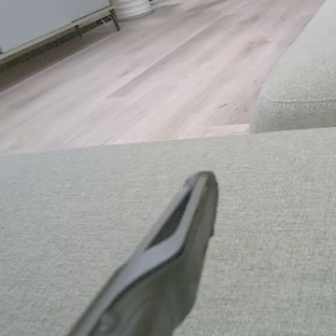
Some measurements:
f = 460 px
Question: Of the two, the spot at column 187, row 119 and the spot at column 322, row 31, which is closest to the camera?
Answer: spot at column 322, row 31

Question: Length of the straight line joining the spot at column 155, row 313 and the spot at column 16, row 129? In millimeters, please. Just the number.
Answer: 1913

Question: Depth reading at the spot at column 16, row 129? In millimeters, please. Just the number.
Answer: 1912

